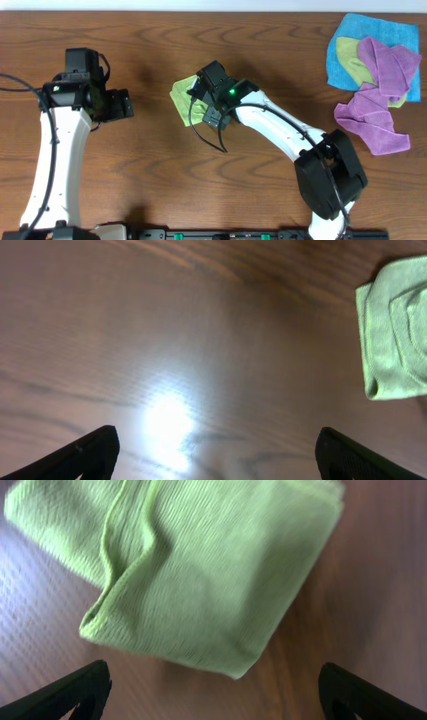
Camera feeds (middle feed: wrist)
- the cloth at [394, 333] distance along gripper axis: 6 inches
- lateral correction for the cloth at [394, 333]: right
